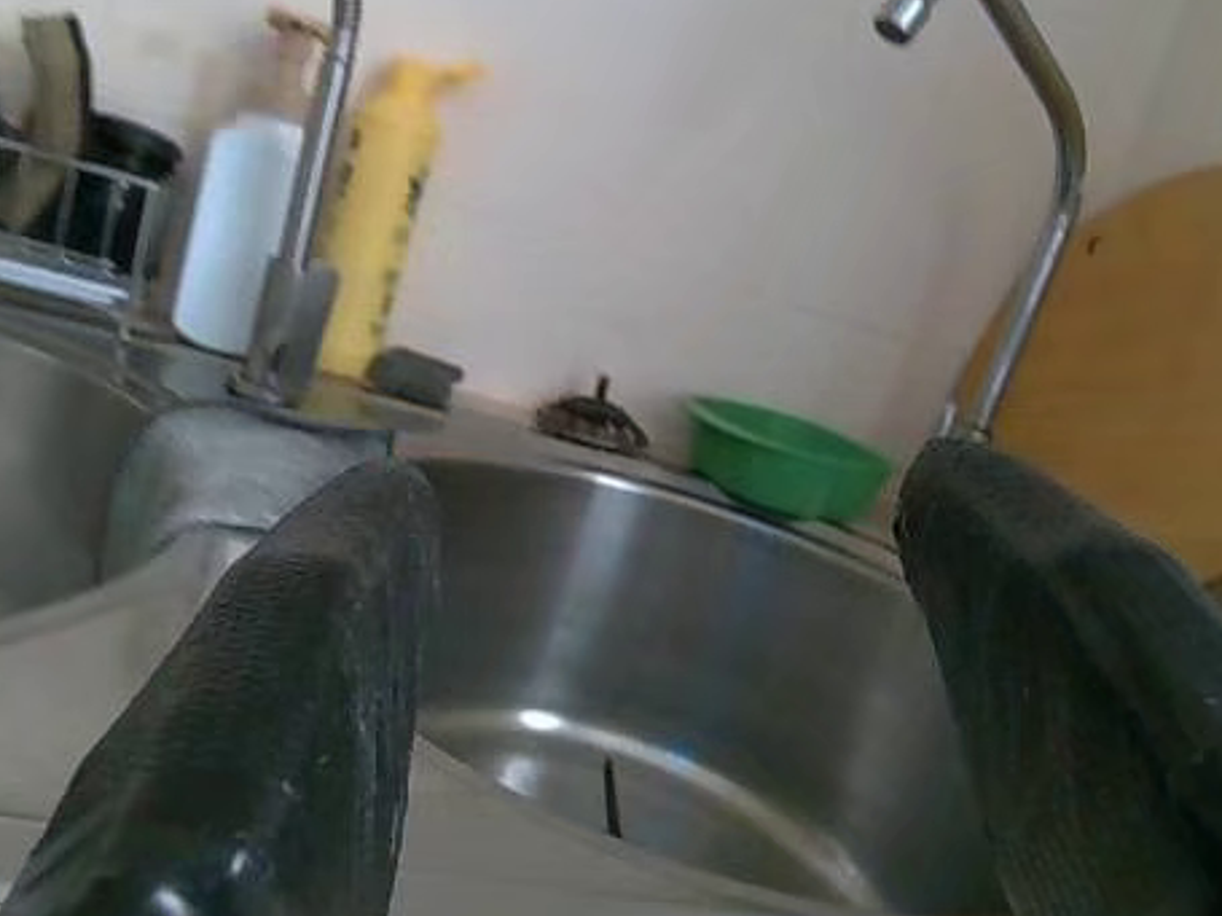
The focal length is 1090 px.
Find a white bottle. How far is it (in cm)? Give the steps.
Position in the image: (237, 226)
Edges: (208, 348), (262, 116)
Apparent size = √((262 - 208)² + (348 - 116)²) = 238 px
Real size ≈ 12.9 cm
Distance = focal length × real size / apparent size = 1090 × 12.9 / 238 = 59.1 cm
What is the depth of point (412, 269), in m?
0.67
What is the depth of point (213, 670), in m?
0.06
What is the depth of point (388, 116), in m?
0.61
